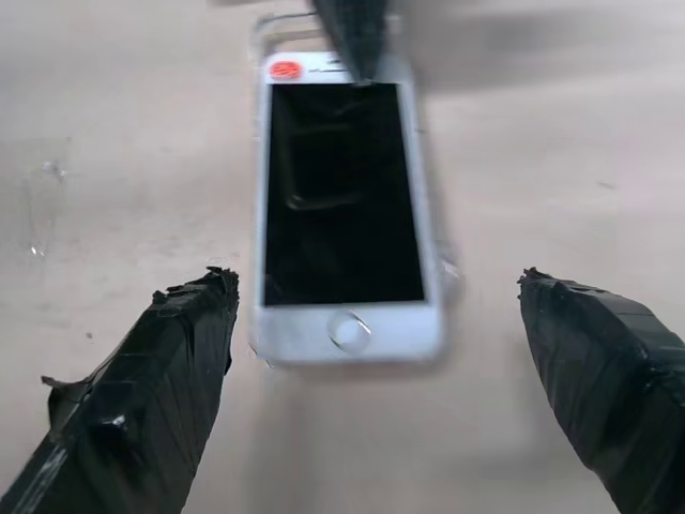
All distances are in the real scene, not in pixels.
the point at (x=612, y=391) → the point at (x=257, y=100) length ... 14.6 cm
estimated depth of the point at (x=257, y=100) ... 16.2 cm
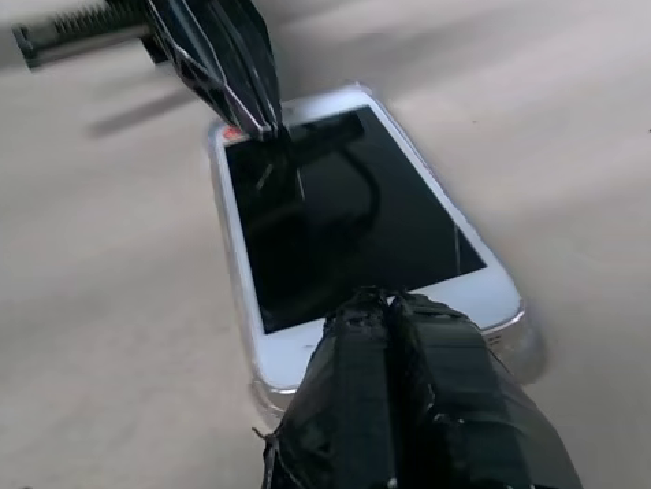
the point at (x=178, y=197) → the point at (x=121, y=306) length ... 4.2 cm
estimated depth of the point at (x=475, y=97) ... 18.2 cm
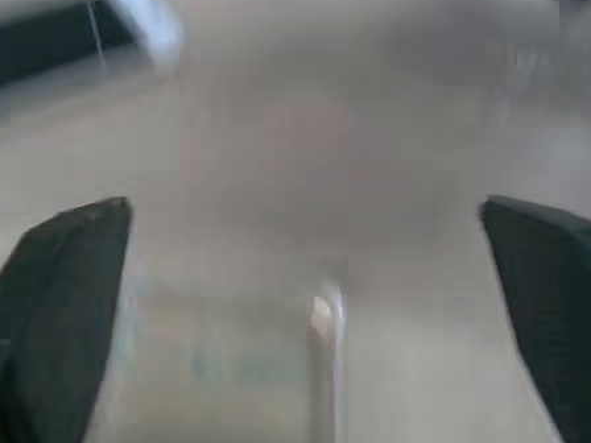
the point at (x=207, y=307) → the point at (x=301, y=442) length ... 4.2 cm
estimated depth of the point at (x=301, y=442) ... 13.1 cm
